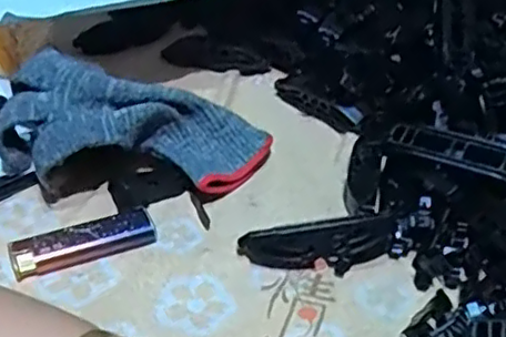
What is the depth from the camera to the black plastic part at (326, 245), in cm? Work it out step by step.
Edge pixels: (237, 252), (397, 228)
Physical span parallel to the image plane ~ 8.6 cm
Apparent span = sqrt((397 - 237)**2 + (252 - 228)**2) = 162 px
Focal length ~ 700 px
Distance = focal length * physical span / apparent span = 700 * 8.6 / 162 = 37.2 cm
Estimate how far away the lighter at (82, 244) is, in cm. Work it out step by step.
Edge pixels: (10, 262), (153, 224)
Physical span parallel to the image plane ~ 8.1 cm
Apparent span = sqrt((153 - 10)**2 + (262 - 224)**2) = 148 px
Distance = focal length * physical span / apparent span = 700 * 8.1 / 148 = 38.3 cm
